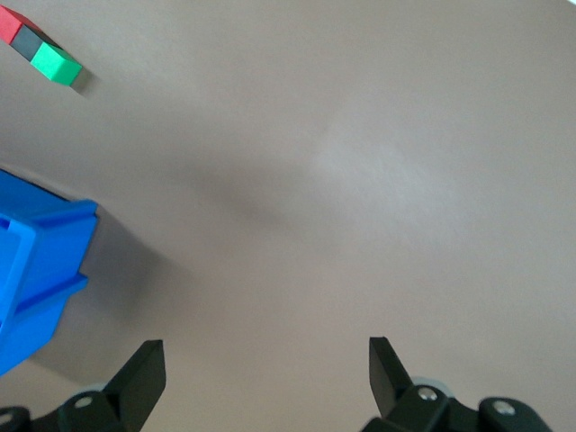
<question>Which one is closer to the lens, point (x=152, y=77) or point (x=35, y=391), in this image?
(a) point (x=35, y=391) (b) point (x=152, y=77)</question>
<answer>(b) point (x=152, y=77)</answer>
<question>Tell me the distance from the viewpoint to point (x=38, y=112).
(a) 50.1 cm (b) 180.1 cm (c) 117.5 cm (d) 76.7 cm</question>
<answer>(a) 50.1 cm</answer>
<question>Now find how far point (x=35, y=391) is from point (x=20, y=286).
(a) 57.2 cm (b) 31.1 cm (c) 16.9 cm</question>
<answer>(b) 31.1 cm</answer>
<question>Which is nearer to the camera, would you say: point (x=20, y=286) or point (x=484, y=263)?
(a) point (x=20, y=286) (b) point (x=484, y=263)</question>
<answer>(a) point (x=20, y=286)</answer>
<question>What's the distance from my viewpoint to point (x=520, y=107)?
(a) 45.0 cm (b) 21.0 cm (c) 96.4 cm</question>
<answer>(a) 45.0 cm</answer>
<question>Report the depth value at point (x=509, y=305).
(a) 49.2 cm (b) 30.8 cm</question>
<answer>(a) 49.2 cm</answer>
